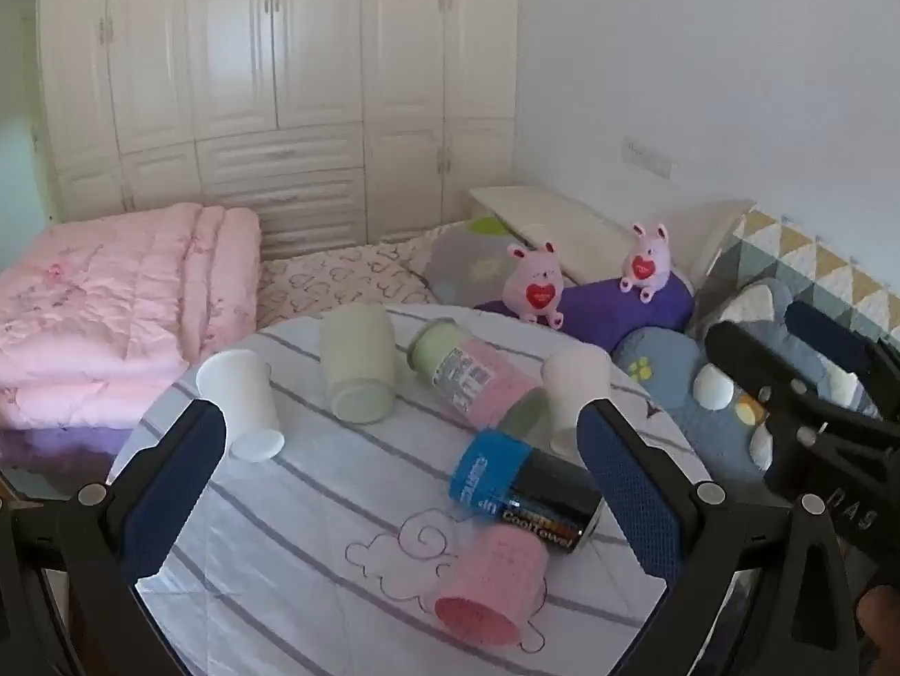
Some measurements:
Determine whether the pale green cup at (356,372) is narrower than 0.04 meters. -> no
Find the depth of the pink cup at (494,593). -> Close to 0.191 meters.
Measure longest side of the pale green cup at (356,372). -> My estimate is 0.122 meters.
whats closer to the camera the black-and-blue can or the pale green cup at (356,372) -> The black-and-blue can.
From the camera, how far is the white paper cup at (239,403)? -> Maybe 0.330 meters.
Estimate the camera's range to the striped cloth. -> Maybe 0.227 meters.
Which one is less deep in the scene, the pink-and-green canister or the folded pink quilt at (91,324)? -> the pink-and-green canister
